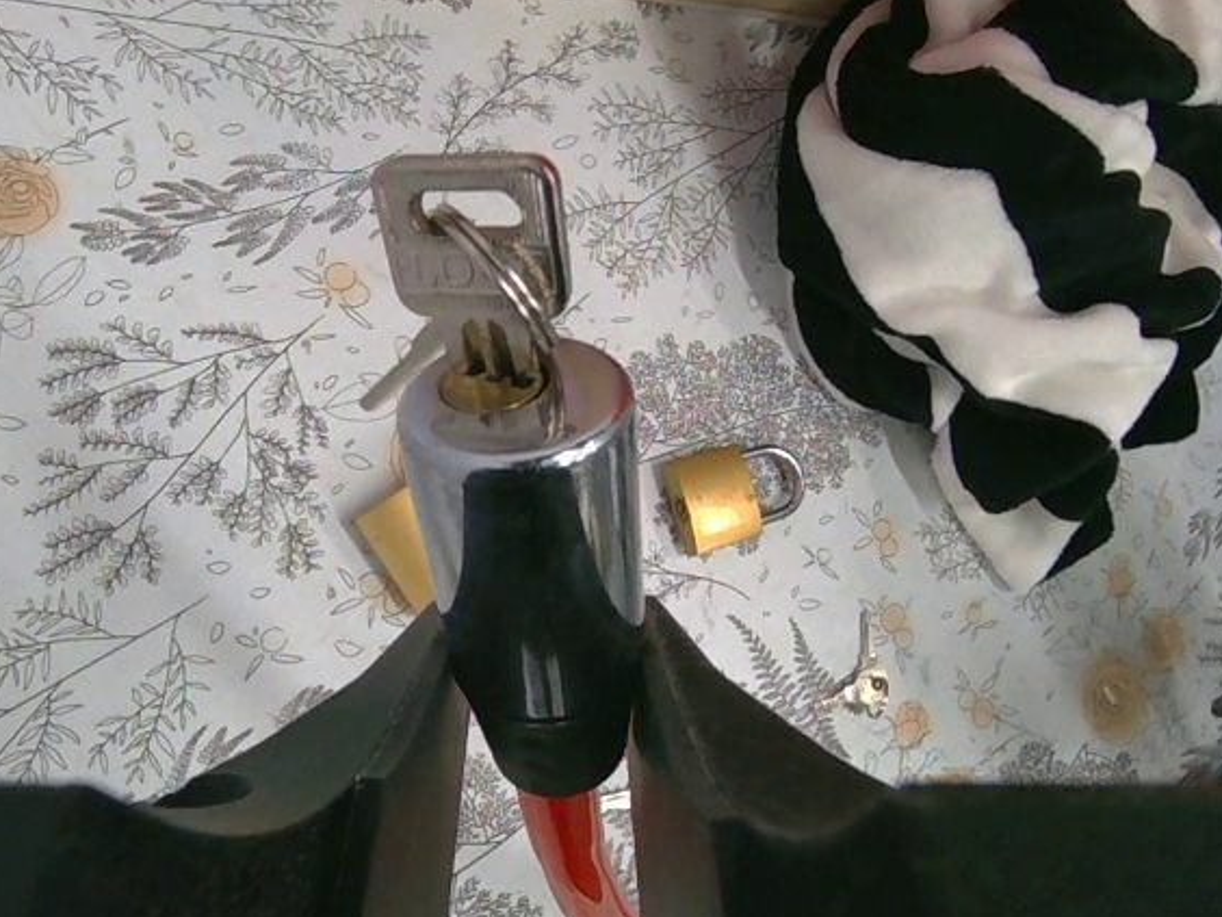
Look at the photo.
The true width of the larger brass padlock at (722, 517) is 0.036 metres.
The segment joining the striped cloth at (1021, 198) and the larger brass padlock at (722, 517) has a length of 0.151 metres.
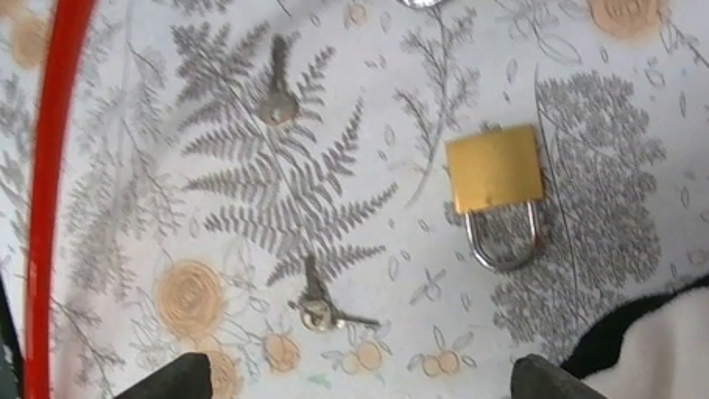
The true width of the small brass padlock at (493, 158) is 0.036 metres.
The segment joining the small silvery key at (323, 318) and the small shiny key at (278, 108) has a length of 0.103 metres.
